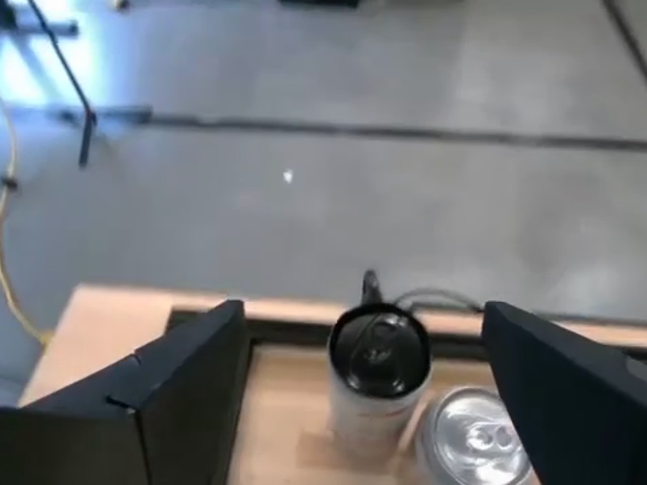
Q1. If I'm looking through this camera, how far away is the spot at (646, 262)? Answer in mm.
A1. Roughly 1440 millimetres.

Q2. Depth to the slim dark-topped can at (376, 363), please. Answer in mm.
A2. Roughly 219 millimetres.

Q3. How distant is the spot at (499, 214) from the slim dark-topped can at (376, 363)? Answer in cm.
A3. Roughly 150.4 centimetres.

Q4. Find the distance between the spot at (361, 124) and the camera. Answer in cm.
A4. Roughly 189.6 centimetres.

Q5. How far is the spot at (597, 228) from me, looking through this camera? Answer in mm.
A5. Roughly 1532 millimetres.

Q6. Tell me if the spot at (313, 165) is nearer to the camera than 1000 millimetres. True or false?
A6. False.

